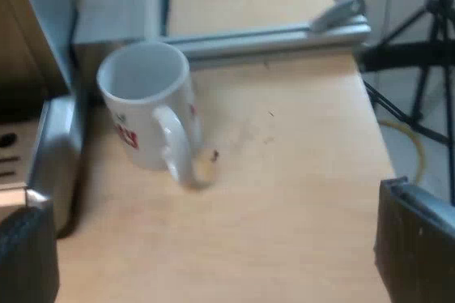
width check, the white mug at x=149, y=105 vs 10 cm: is it wider
[a] Yes
[b] No
Answer: [b]
If you stretched a string from the white mug at x=149, y=105 straight to the aluminium rail at x=261, y=40, how long would it be?
[a] 9.3 cm
[b] 19.5 cm
Answer: [b]
From end to end, how long is the white mug at x=149, y=105?
[a] 23.3 cm
[b] 12.3 cm
Answer: [b]
What's the depth of the aluminium rail at x=261, y=40 in this frame?
[a] 55.7 cm
[b] 202.4 cm
[c] 106.2 cm
[d] 29.2 cm
Answer: [a]
